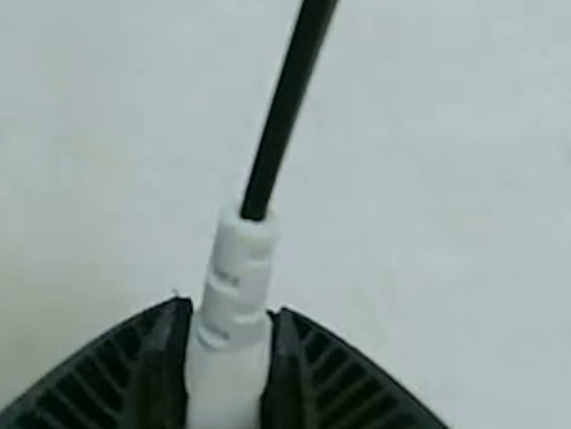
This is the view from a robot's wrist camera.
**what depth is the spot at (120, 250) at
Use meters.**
Approximately 0.20m.

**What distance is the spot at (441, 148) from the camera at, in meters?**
Approximately 0.19m.

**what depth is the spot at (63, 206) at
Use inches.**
Approximately 8in.

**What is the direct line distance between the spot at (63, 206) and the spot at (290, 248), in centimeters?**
Approximately 5cm.

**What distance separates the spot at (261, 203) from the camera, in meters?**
Approximately 0.12m.

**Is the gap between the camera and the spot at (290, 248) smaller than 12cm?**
No.

